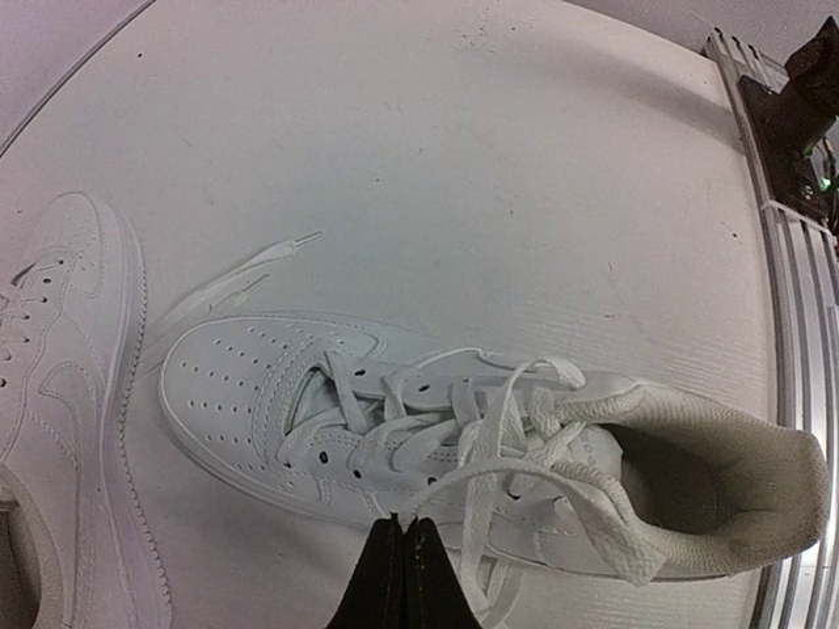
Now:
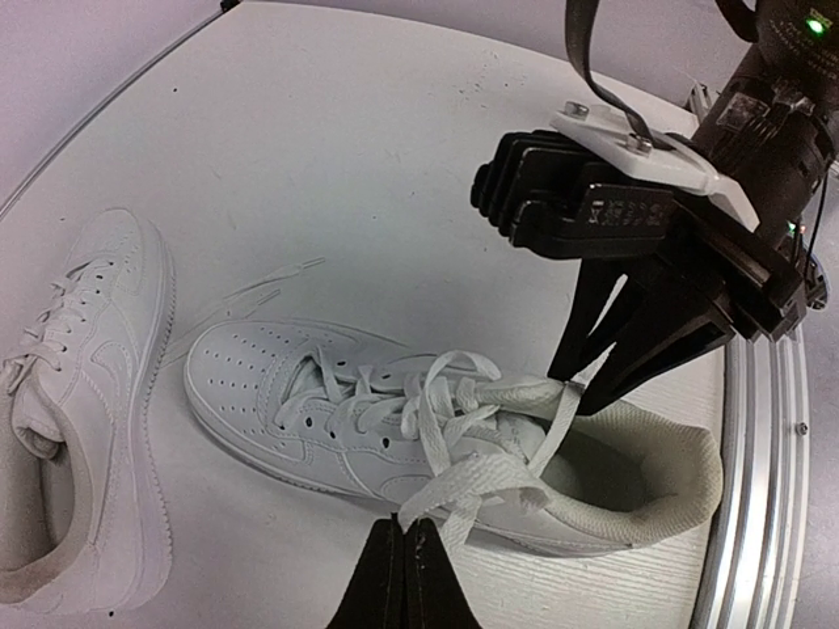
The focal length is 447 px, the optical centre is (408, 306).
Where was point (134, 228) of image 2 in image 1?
[90, 214]
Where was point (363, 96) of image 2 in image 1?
[353, 45]
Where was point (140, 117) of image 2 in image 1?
[102, 89]
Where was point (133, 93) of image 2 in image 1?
[93, 65]
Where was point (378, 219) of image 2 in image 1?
[382, 182]
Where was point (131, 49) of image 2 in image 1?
[91, 18]
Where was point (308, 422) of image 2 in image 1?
[323, 458]
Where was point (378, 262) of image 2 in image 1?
[386, 233]
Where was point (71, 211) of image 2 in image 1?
[28, 202]
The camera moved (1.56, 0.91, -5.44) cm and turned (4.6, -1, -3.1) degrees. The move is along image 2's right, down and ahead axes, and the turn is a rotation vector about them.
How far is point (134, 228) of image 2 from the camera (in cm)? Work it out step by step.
Same point in image 1: (90, 214)
Lens distortion: too large to triangulate
Estimated depth ≈ 27.4 cm
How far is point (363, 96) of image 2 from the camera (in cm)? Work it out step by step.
Same point in image 1: (353, 45)
Lens distortion: too large to triangulate
Estimated depth ≈ 43.3 cm
